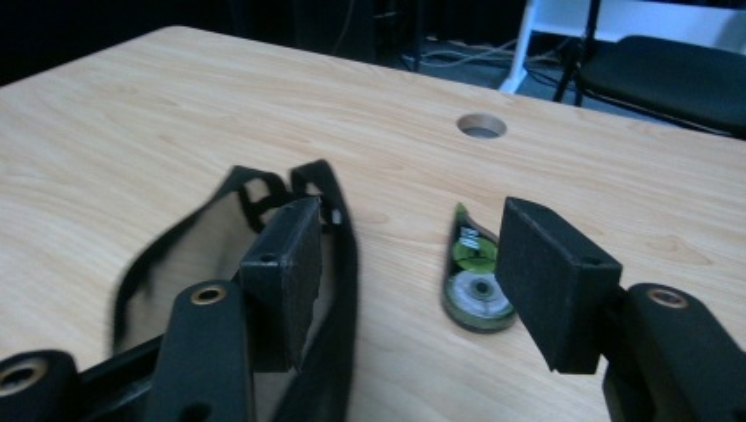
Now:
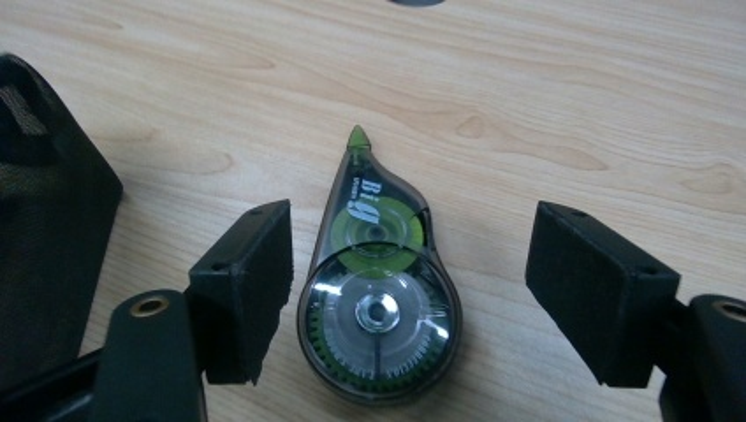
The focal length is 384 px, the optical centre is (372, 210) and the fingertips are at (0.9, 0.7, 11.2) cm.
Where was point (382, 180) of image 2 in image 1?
[477, 229]
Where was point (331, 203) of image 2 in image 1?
[449, 240]
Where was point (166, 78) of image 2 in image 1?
[341, 171]
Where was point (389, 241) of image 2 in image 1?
[484, 257]
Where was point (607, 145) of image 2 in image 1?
[603, 222]
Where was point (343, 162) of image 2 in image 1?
[453, 220]
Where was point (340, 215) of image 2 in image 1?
[456, 244]
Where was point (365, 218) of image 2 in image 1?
[471, 246]
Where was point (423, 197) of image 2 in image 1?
[499, 239]
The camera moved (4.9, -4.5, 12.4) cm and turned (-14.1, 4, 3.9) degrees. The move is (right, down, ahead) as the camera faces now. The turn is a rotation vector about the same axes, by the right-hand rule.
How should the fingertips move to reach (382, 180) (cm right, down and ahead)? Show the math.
Match in image 1: (477, 229)
Lens distortion: small
Without the rotation = (477, 229) rotated by (14.1, -4, -3.9) degrees = (448, 128)
Disparity in x = 448 − 382 = 66 px
Pixels from centre = 448 − 372 = 76 px
Depth = (focal length × move right − pixels from centre × move ahead) ÷ disparity = (384 × 4.9 − 76 × 12.4) ÷ 66 = (1881.6 − 942.4) ÷ 66 = 939.2 ÷ 66 = 14.2 cm
Right of the camera = (x − centre x) × depth ÷ focal length = (382 − 372) × 14.2 ÷ 384 = 0.4 cm
Down from the camera = (y − centre y) × depth ÷ focal length = (180 − 210) × 14.2 ÷ 384 = -1.1 cm
Offset = (right, down, depth) − fingertips = (0.4, -1.1, 14.2) − (0.9, 0.7, 11.2) = (-0.5, -1.8, 3.0) cm
Between the fingers? no
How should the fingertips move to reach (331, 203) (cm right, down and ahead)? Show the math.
Match in image 1: (449, 240)
Lens distortion: small
Without the rotation = (449, 240) rotated by (14.1, -4, -3.9) degrees = (421, 141)
Disparity in x = 421 − 331 = 90 px
Pixels from centre = 421 − 372 = 49 px
Depth = (focal length × move right − pixels from centre × move ahead) ÷ disparity = (384 × 4.9 − 49 × 12.4) ÷ 90 = (1881.6 − 607.6) ÷ 90 = 1274 ÷ 90 = 14.2 cm
Right of the camera = (x − centre x) × depth ÷ focal length = (331 − 372) × 14.2 ÷ 384 = -1.5 cm
Down from the camera = (y − centre y) × depth ÷ focal length = (203 − 210) × 14.2 ÷ 384 = -0.3 cm
Offset = (right, down, depth) − fingertips = (-1.5, -0.3, 14.2) − (0.9, 0.7, 11.2) = (-2.4, -1.0, 3.0) cm
Between the fingers? no
